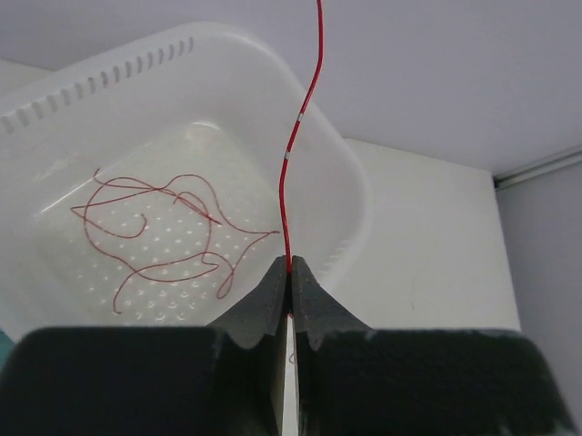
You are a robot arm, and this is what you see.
Query: Find the distance between the point at (125, 184) and the camera. Give it in centimeters. Number only.
Result: 43.3
Query: Measure the straight-line distance from the point at (505, 112) to the point at (75, 84). Give it in centimeters. Number only.
Result: 59.2
Query: Checking: how far is the point at (149, 24) from my camera right now? Give it in centimeters. Number only.
Result: 37.2
Query: Please identify which of the point at (75, 84) and the point at (505, 112) is nearest the camera.
Result: point at (75, 84)
Query: Identify the one closer to the camera: the point at (392, 308) or the point at (46, 245).
Result: point at (46, 245)
Query: What is the direct line distance between the point at (125, 184) and the point at (46, 245)? Give it in centimeters. Number only.
Result: 10.6
Query: how far away is the point at (161, 237) from the camera in this shot
Give it in centimeters. Number only.
Result: 43.8
